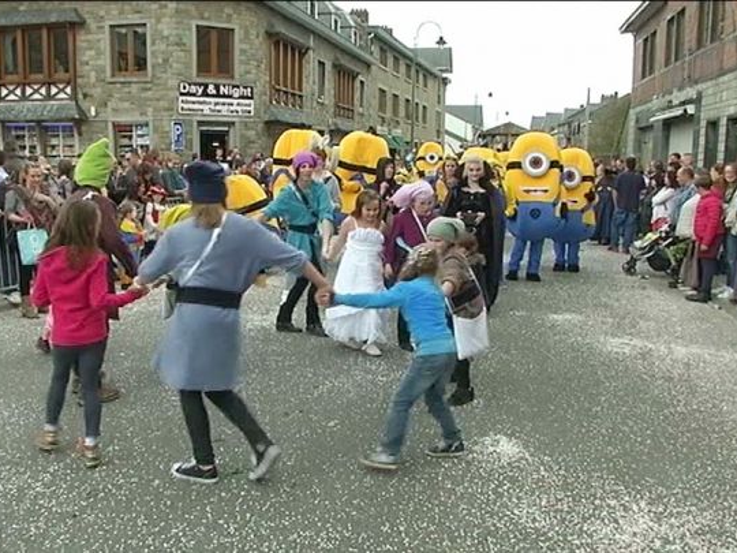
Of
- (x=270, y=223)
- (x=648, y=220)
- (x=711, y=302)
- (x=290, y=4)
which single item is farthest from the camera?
(x=290, y=4)

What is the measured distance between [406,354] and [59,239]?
3.32 metres

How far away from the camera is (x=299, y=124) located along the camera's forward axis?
101 feet

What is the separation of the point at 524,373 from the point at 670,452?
172cm

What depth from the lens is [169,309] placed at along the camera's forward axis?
5.59 metres

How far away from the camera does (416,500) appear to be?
12.8 feet

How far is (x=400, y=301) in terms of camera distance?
416cm

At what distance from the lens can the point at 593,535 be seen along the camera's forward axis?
356cm

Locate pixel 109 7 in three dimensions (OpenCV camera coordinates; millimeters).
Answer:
(-8927, -9279, 26859)

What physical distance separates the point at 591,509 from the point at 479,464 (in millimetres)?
730

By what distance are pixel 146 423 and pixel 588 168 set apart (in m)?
8.95

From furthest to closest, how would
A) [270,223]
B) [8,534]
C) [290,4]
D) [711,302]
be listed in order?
[290,4], [711,302], [270,223], [8,534]

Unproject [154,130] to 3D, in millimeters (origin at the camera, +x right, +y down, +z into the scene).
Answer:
(-7321, -5005, 26675)

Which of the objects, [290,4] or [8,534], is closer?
[8,534]

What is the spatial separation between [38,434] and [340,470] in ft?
6.26

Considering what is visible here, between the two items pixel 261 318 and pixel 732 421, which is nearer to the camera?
pixel 732 421

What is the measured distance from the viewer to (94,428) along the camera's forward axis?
4.33 m

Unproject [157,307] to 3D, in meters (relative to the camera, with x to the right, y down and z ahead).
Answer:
(-2.40, 0.36, 8.85)

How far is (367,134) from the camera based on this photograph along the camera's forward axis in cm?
1098

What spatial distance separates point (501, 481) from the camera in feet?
13.6

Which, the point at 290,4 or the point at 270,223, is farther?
the point at 290,4

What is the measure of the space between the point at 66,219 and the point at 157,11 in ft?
80.1

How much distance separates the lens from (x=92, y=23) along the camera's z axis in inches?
1065
